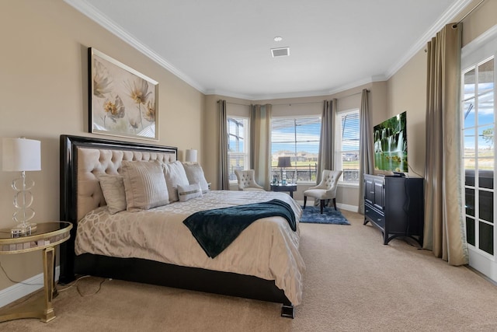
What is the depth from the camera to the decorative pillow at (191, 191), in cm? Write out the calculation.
Edge pixels: (177, 194), (201, 190)
Physical size across the line of sight ≈ 32.2 cm
Size in pixels = √((201 − 177)² + (194 − 190)²) = 24 px
Focal length ≈ 230 px
Depth = focal length × physical size / size in pixels = 230 × 32.2 / 24 = 308.6 cm
